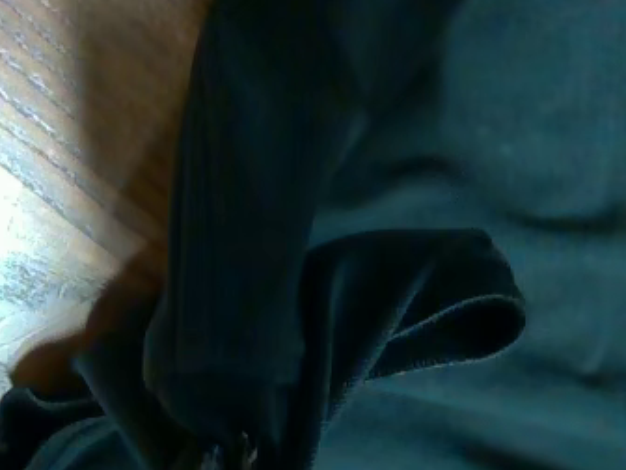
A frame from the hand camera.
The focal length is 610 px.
<question>Is the spot at 576,32 at less than 39 cm from the camera? (Y/N)</question>
<answer>Y</answer>
<question>Give me the depth of the black shirt at 377,135. Use cm. A rough figure will do.</question>
<answer>~20 cm</answer>
<question>What is the distance between the camera and the spot at 38,112 in cm? A rough figure will do.</question>
<answer>~16 cm</answer>
<question>Tell me how far into the scene the spot at 606,403 sits, measured from the camera. Use cm. A rough figure will do.</question>
<answer>~26 cm</answer>
